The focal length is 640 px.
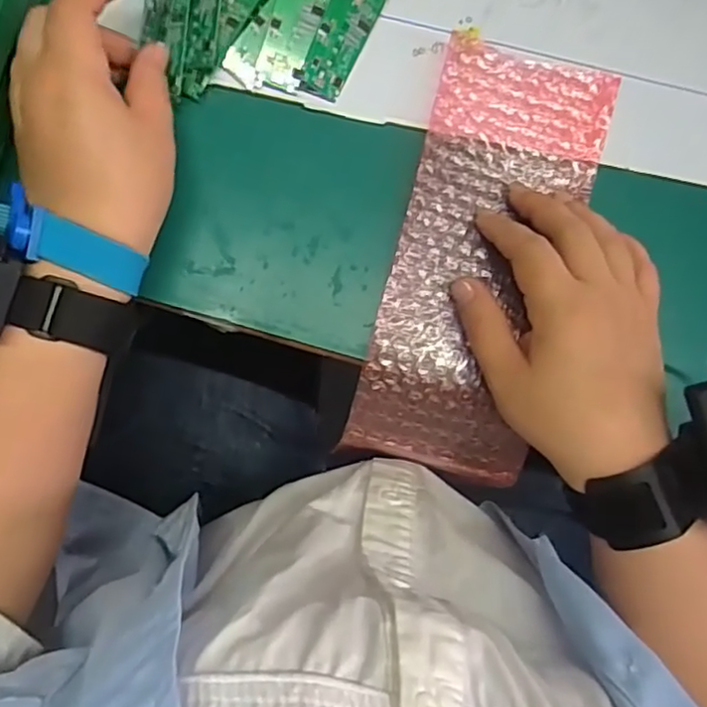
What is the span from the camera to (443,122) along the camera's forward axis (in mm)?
336

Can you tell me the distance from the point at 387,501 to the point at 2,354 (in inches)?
7.50

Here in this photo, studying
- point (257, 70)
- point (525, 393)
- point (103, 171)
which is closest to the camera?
point (103, 171)

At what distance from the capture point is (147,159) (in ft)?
0.939

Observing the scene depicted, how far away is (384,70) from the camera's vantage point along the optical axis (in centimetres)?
34.6

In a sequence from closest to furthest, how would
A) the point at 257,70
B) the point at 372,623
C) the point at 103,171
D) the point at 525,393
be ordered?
the point at 372,623 < the point at 103,171 < the point at 525,393 < the point at 257,70

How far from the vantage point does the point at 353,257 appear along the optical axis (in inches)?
13.33

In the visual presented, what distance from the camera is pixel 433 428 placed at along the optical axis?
0.342 meters

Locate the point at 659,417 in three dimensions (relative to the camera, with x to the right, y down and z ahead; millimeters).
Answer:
(150, 31, 311)

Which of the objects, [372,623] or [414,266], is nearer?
[372,623]

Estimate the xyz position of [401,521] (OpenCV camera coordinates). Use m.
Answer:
(0.024, 0.083, 0.316)

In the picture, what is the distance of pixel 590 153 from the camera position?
34.3 centimetres

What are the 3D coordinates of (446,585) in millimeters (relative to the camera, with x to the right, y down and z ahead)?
(41, 101, 282)

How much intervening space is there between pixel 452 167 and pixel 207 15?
5.93 inches

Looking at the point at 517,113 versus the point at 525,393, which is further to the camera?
the point at 517,113

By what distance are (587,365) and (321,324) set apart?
134mm

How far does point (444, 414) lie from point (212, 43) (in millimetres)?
230

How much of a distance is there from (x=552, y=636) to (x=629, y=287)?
0.164 metres

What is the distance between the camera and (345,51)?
13.28 inches

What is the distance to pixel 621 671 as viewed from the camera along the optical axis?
22.6cm

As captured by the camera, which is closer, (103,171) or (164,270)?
(103,171)

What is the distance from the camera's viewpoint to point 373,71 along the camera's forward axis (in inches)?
13.58

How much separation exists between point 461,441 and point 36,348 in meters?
0.211
